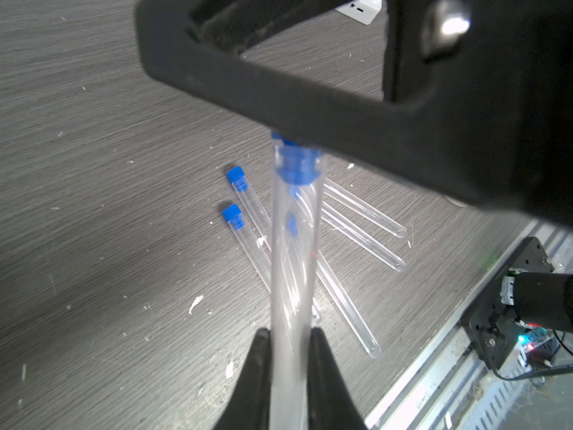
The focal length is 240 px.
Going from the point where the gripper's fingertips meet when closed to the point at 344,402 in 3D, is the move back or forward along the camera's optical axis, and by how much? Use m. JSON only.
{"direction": "back", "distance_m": 0.034}

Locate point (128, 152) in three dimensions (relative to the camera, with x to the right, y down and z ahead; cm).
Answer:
(-13.6, -5.1, 20.3)

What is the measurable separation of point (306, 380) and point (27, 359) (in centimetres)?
20.4

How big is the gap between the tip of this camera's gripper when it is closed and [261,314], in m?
0.13

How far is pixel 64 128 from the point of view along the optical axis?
18.9 cm

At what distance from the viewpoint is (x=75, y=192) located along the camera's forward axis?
185 mm

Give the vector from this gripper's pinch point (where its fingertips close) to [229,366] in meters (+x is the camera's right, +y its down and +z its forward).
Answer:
(-0.047, 0.071, 0.108)

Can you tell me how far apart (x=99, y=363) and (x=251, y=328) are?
0.370ft

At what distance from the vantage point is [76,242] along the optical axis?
18.1 centimetres

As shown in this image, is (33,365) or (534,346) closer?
(33,365)

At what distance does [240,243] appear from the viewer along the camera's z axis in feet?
0.73

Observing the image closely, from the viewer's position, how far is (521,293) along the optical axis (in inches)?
12.06

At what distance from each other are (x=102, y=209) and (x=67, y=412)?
0.437 ft

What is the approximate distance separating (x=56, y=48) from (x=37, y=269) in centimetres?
17.1

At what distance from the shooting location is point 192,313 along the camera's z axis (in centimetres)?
20.1

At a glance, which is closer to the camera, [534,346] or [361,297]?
[361,297]

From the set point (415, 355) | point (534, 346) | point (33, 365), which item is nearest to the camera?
point (33, 365)

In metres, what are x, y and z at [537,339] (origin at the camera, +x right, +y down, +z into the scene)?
(0.343, 0.159, 0.338)

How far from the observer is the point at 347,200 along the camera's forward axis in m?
0.27

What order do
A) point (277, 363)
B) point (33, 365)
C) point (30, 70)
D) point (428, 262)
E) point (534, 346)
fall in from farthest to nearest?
1. point (534, 346)
2. point (428, 262)
3. point (30, 70)
4. point (33, 365)
5. point (277, 363)

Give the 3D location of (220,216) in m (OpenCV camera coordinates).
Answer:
(-0.061, 0.001, 0.222)

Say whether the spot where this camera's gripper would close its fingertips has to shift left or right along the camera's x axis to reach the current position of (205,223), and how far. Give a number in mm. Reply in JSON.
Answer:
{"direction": "left", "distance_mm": 72}

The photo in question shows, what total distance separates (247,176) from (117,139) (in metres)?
0.11

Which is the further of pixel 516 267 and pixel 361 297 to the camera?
pixel 516 267

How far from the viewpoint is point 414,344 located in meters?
0.28

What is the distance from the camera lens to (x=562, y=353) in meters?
0.35

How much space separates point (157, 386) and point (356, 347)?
0.597 feet
